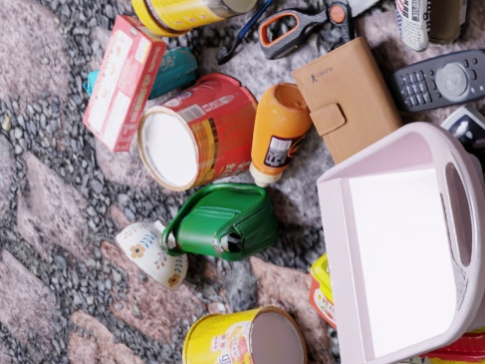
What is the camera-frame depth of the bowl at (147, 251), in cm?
128.1
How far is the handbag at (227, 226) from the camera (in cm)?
115.0
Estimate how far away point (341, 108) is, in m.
0.97
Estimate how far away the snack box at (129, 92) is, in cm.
111.3
